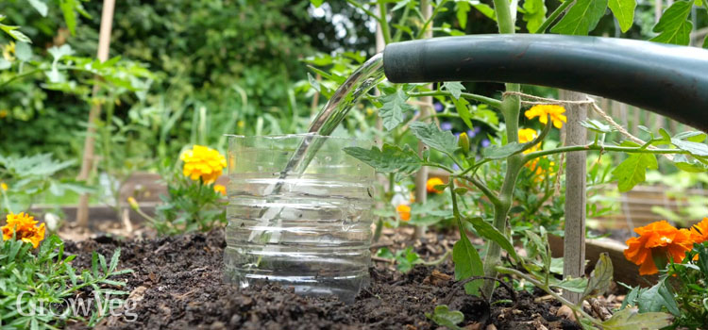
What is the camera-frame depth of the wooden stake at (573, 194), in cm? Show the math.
Edge pixels: (574, 91), (575, 278)
Real size across the line of sight: about 12.9 cm
Size in the image = sqrt((575 - 574)^2 + (278 - 91)^2) = 187 px
Focal length: about 630 px
Depth = focal length * real size / size in the image = 630 * 12.9 / 187 = 43.5 cm
